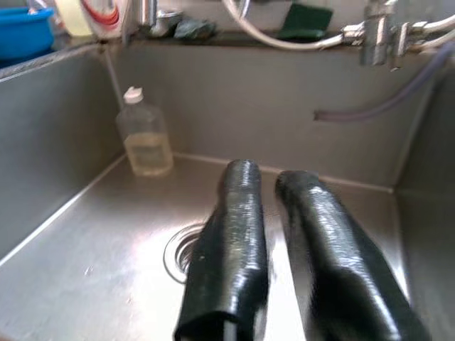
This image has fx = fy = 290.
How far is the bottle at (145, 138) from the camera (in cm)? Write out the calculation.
Physical size ~ 15.8 cm
Opposite edges: (130, 88), (157, 175)
Apparent size = sqrt((157 - 130)**2 + (175 - 88)**2) = 91 px
Depth = focal length * physical size / apparent size = 290 * 15.8 / 91 = 50.4 cm
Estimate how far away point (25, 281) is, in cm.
37.1
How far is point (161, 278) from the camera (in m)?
0.37
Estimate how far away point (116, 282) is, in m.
0.36
